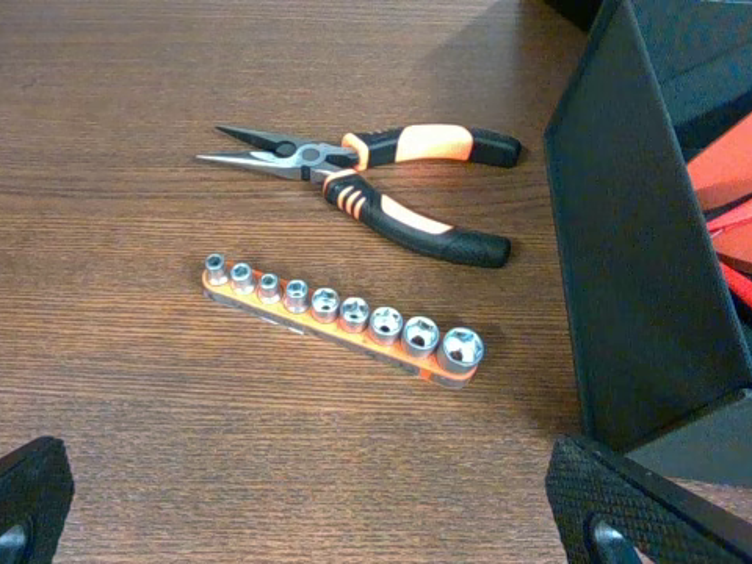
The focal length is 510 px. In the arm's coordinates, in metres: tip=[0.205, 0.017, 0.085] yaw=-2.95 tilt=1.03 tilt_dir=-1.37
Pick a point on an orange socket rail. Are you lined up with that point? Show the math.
Orange socket rail: pixel (300, 321)
Where the gripper would land, going straight down: (314, 533)
Offset right in the picture ≈ -0.006 m
Offset up in the picture ≈ 0.080 m
Picture right, in the arm's axes = (cos(yaw), sin(yaw)) = (cos(-2.95), sin(-2.95)) = (-0.982, -0.190)
Picture up, in the arm's axes = (-sin(yaw), cos(yaw)) = (0.190, -0.982)
Move = offset right × picture right + offset up × picture up = -0.006 × (-0.982, -0.190) + 0.080 × (0.190, -0.982) = (0.021, -0.077) m
Target = tip + move = (0.205, 0.017) + (0.021, -0.077) = (0.226, -0.060) m
Distance to move = √(0.021² + (-0.077)²) = 0.080 m
Lined up (within 0.02 m)? 0.080 ≥ 0.02, so no
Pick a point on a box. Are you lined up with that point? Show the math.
Box: pixel (693, 383)
Where the gripper would land, going straight down: (314, 533)
Offset right in the picture ≈ 0.104 m
Offset up in the picture ≈ 0.029 m
Picture right, in the arm's axes = (cos(yaw), sin(yaw)) = (cos(-2.95), sin(-2.95)) = (-0.982, -0.190)
Picture up, in the arm's axes = (-sin(yaw), cos(yaw)) = (0.190, -0.982)
Move = offset right × picture right + offset up × picture up = 0.104 × (-0.982, -0.190) + 0.029 × (0.190, -0.982) = (-0.097, -0.048) m
Target = tip + move = (0.205, 0.017) + (-0.097, -0.048) = (0.108, -0.031) m
Distance to move = √((-0.097)² + (-0.048)²) = 0.108 m
Lined up (within 0.02 m)? 0.108 ≥ 0.02, so no
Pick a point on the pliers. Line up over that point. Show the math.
Pliers: pixel (300, 159)
Where the gripper would land, going straight down: (314, 533)
Offset right in the picture ≈ -0.007 m
Offset up in the picture ≈ 0.173 m
Picture right, in the arm's axes = (cos(yaw), sin(yaw)) = (cos(-2.95), sin(-2.95)) = (-0.982, -0.190)
Picture up, in the arm's axes = (-sin(yaw), cos(yaw)) = (0.190, -0.982)
Move = offset right × picture right + offset up × picture up = -0.007 × (-0.982, -0.190) + 0.173 × (0.190, -0.982) = (0.040, -0.169) m
Target = tip + move = (0.205, 0.017) + (0.040, -0.169) = (0.245, -0.152) m
Distance to move = √(0.040² + (-0.169)²) = 0.174 m
Lined up to begin with (within 0.02 m)? 0.174 ≥ 0.02, so no
